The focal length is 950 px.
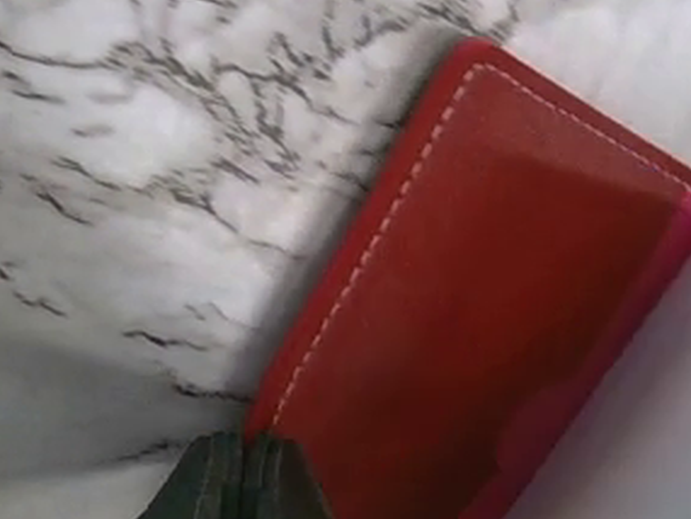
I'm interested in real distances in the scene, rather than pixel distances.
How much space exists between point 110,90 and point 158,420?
0.05m

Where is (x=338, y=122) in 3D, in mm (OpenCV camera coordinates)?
(-1, -19, 136)

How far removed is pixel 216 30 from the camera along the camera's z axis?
121 millimetres

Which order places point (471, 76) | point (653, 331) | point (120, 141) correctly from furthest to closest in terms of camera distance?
point (653, 331) → point (471, 76) → point (120, 141)

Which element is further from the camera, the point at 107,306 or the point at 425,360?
the point at 425,360

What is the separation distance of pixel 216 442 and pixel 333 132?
1.86 inches

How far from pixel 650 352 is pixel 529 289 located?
0.04 meters

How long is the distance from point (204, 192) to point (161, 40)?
22 millimetres

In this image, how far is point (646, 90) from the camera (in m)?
0.16

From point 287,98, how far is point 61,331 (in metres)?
0.04

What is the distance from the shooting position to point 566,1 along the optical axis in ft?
0.48

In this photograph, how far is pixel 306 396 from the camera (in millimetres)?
156

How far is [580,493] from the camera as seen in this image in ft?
0.62

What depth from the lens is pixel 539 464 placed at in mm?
194

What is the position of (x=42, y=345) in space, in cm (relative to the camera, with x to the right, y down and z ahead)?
(-4.2, 1.2, 13.0)

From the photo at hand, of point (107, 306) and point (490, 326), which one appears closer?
point (107, 306)

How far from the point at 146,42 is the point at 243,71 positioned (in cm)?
1.4

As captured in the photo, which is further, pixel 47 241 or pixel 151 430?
pixel 151 430

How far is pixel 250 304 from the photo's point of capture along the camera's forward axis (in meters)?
0.14

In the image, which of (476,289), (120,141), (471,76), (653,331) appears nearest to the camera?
(120,141)

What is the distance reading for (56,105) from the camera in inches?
4.55

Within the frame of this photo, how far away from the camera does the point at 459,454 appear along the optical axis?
0.593 feet

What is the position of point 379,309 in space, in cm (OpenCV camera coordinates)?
(0.5, 0.8, 15.5)
